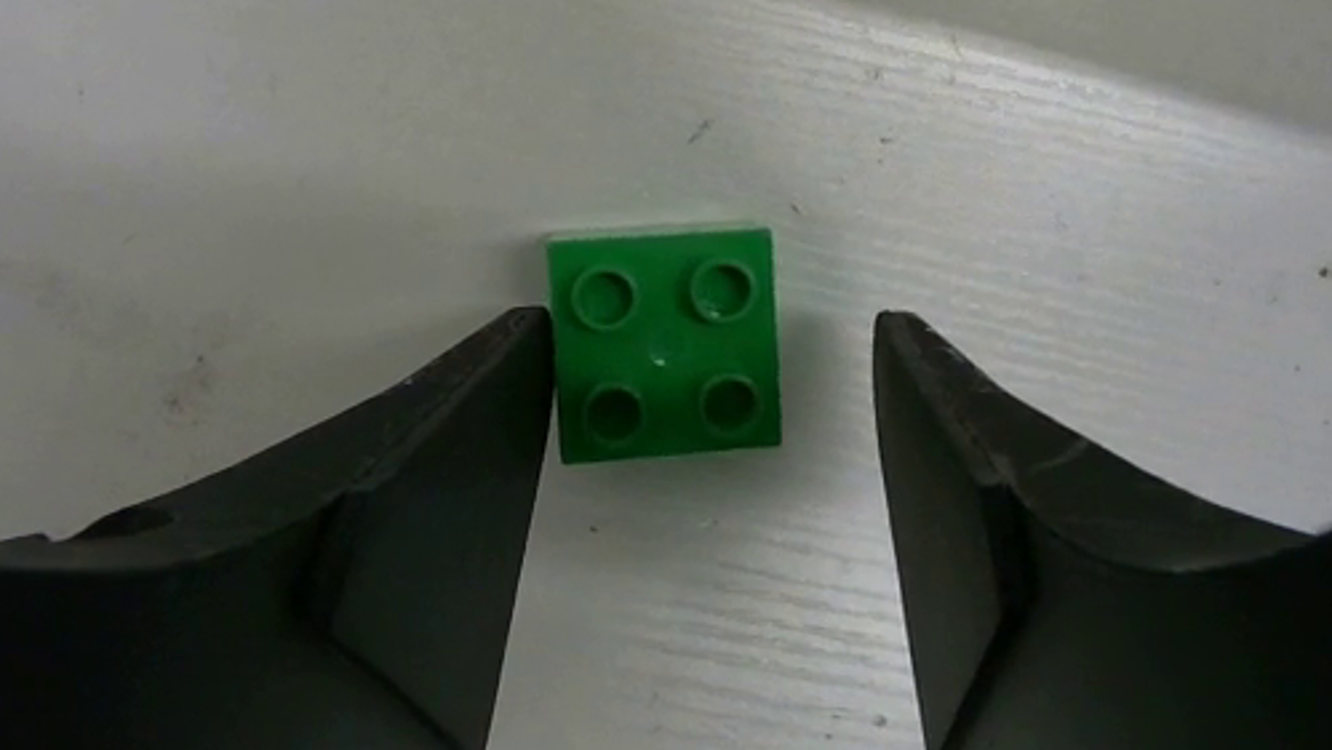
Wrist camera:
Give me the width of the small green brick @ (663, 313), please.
0.030 m
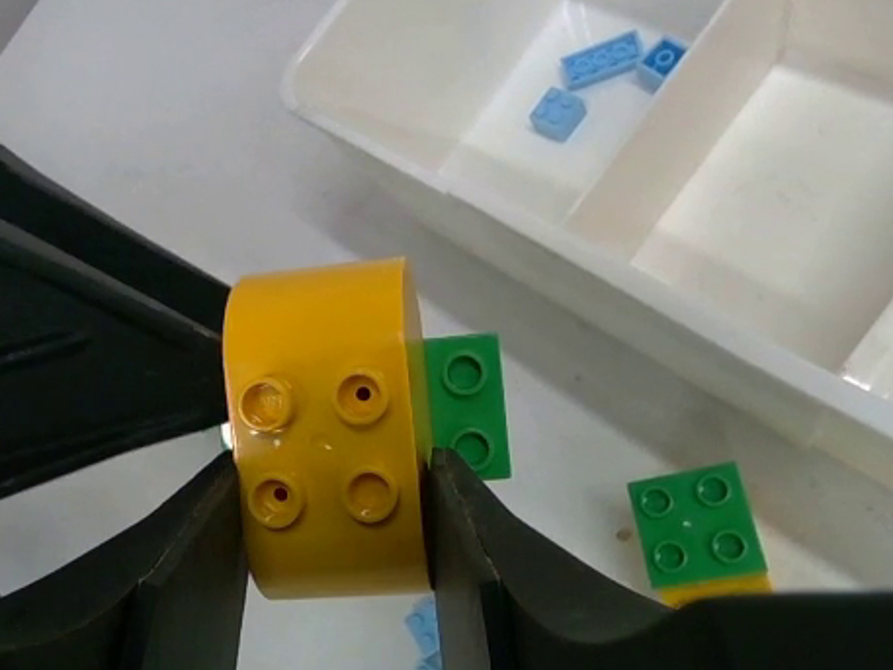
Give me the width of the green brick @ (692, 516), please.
0.031 m
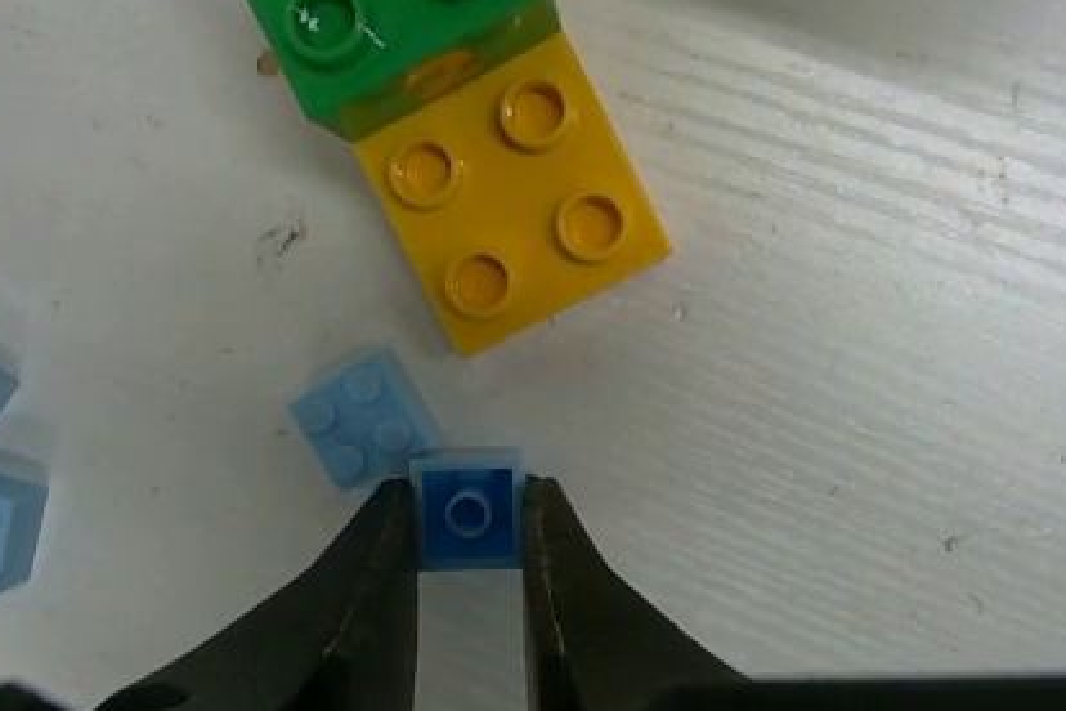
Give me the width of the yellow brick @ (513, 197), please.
0.031 m
